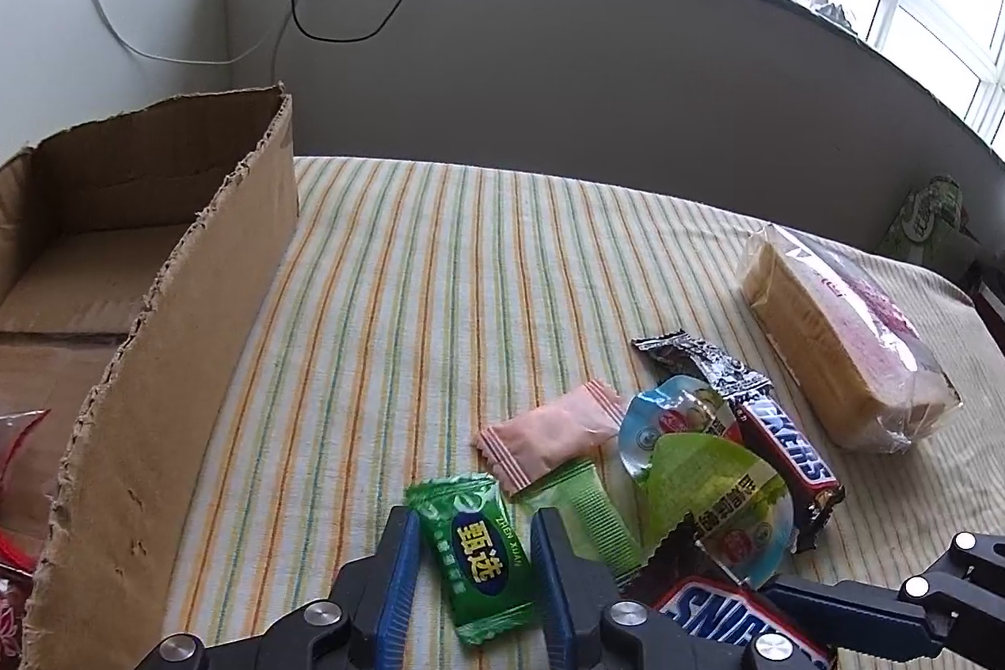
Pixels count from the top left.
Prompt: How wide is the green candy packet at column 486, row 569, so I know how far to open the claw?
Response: 2.1 cm.

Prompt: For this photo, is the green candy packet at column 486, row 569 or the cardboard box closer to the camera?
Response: The green candy packet.

